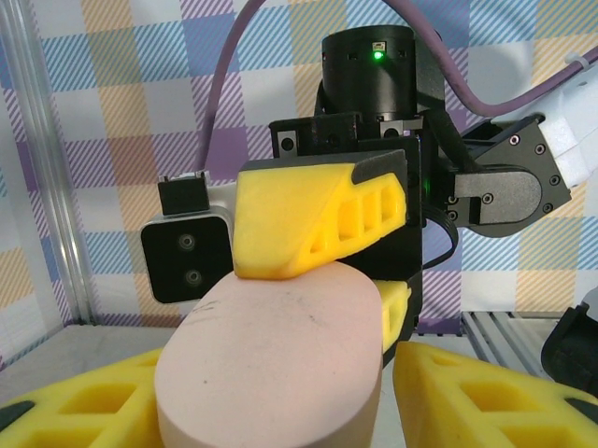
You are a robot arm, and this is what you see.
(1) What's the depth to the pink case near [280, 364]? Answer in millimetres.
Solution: 60 mm
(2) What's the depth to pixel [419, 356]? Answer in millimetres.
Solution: 79 mm
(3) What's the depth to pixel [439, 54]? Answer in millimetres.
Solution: 204 mm
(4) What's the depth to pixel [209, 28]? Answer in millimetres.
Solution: 589 mm
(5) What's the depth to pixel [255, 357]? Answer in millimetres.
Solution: 62 mm
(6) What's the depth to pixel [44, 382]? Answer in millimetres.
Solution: 527 mm
